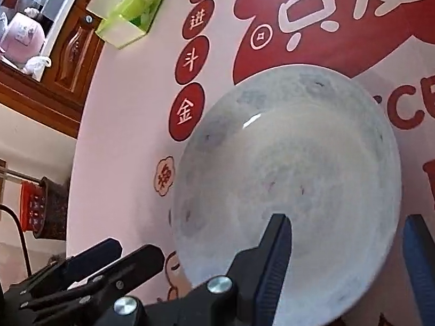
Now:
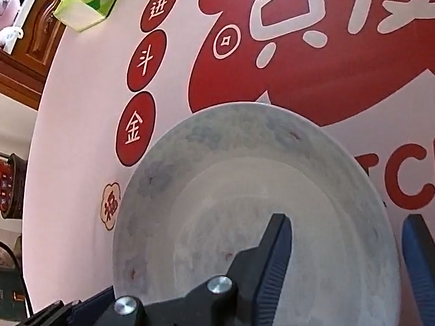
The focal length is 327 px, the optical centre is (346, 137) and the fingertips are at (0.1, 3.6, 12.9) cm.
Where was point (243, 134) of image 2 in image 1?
[282, 91]
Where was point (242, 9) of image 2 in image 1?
[271, 12]
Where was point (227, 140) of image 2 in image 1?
[270, 99]
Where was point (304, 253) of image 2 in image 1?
[332, 170]
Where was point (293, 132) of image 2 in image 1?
[320, 83]
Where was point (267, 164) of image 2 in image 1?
[300, 111]
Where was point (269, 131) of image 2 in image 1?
[301, 86]
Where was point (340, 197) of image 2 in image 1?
[355, 122]
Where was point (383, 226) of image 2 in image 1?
[389, 140]
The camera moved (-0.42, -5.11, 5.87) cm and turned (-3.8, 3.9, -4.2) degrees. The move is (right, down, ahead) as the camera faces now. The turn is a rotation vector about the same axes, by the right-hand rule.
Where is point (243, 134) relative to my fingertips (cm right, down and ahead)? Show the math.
In image 1: (282, 91)
Lens distortion: small
Corrected for the turn = (282, 91) rotated by (3.8, -3.9, 4.2) degrees = (262, 62)
Shift in y = 62 - 134 = -72 px
Pixels from centre = 62 - 137 = -75 px
Depth = (focal length × move down - pixels from centre × move ahead) / shift = (327 × (-5.11) - (-75) × 5.87) / (-72) = (-1670.97 - (-440.25)) / (-72) = -1230.72 / (-72) = 17.1 cm
Right of the camera ≈ -5.6 cm
Down from the camera ≈ -0.2 cm
From the fingertips = (right, down, depth) - fingertips = (-5.6, -0.2, 17.1) - (0.1, 3.6, 12.9) = (-5.7, -3.8, 4.2) cm
If I closed now, would that point be between the fingertips? no
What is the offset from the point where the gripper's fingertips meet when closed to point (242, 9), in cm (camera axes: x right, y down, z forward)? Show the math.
In image 1: (271, 12)
Lens distortion: large, but it mostly cancels out here
Corrected for the turn = (271, 12) rotated by (3.8, -3.9, 4.2) degrees = (255, -22)
Shift in y = -22 - 9 = -31 px
Pixels from centre = -22 - 137 = -159 px
Depth = (focal length × move down - pixels from centre × move ahead) / shift = (327 × (-5.11) - (-159) × 5.87) / (-31) = (-1670.97 - (-933.33)) / (-31) = -737.64 / (-31) = 23.8 cm
Right of the camera ≈ -8.3 cm
Down from the camera ≈ -10.3 cm
From the fingertips = (right, down, depth) - fingertips = (-8.3, -10.3, 23.8) - (0.1, 3.6, 12.9) = (-8.4, -13.9, 10.9) cm
If I closed now, would that point be between the fingertips? no
